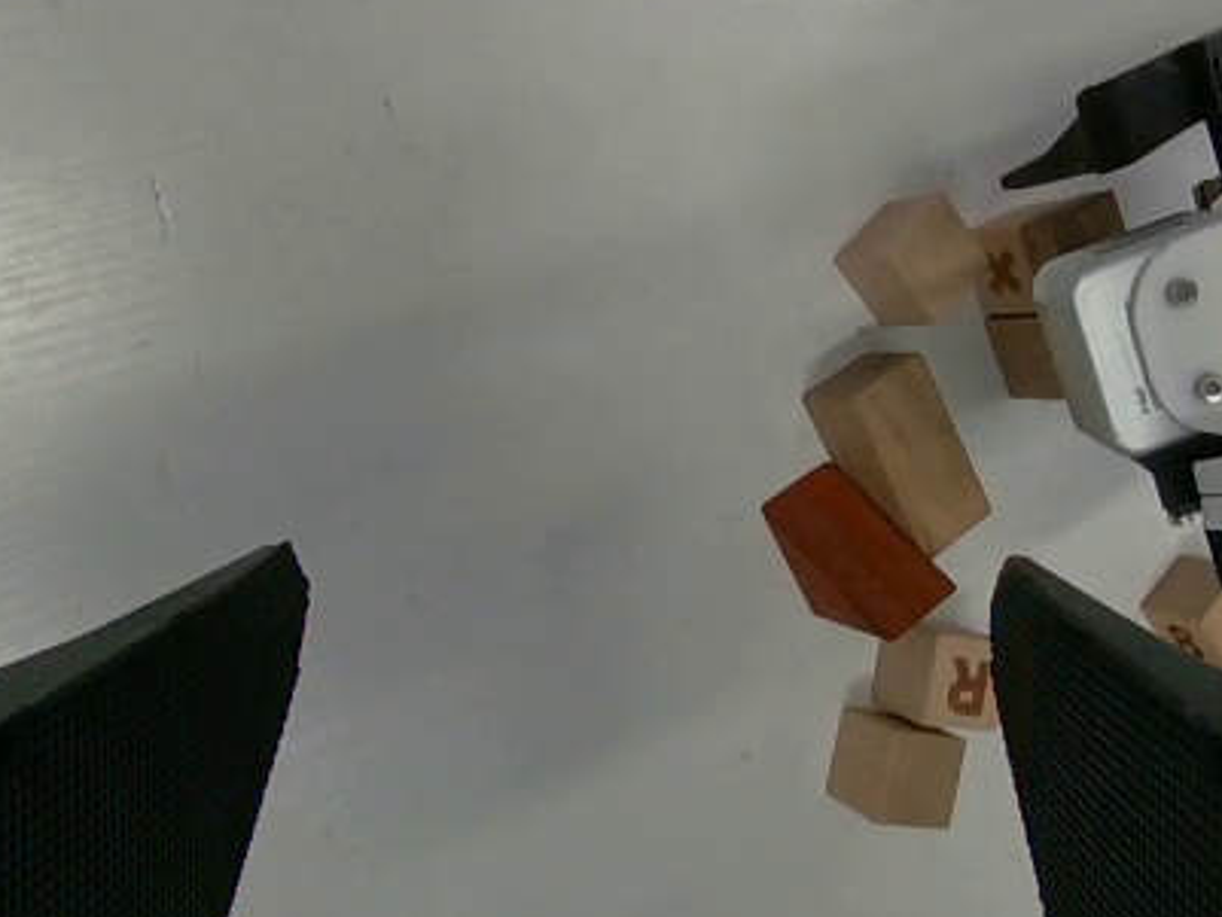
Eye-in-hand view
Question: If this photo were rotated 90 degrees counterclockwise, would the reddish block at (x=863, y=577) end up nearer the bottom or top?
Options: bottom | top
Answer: top

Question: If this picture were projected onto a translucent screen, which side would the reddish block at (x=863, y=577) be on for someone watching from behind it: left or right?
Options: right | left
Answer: left

